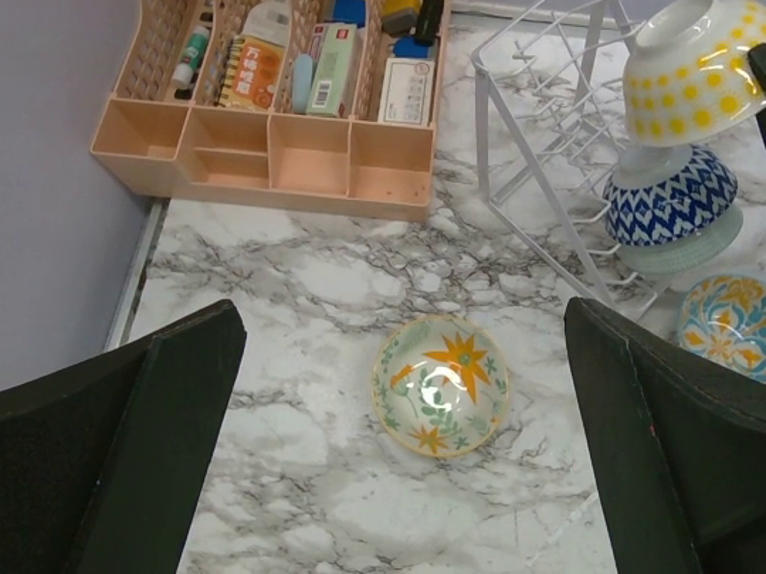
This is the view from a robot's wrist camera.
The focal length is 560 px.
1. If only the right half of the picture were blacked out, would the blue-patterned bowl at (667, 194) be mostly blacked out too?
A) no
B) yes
B) yes
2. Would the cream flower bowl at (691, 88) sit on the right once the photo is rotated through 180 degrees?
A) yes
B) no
B) no
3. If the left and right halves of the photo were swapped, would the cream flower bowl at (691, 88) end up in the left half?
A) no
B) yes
B) yes
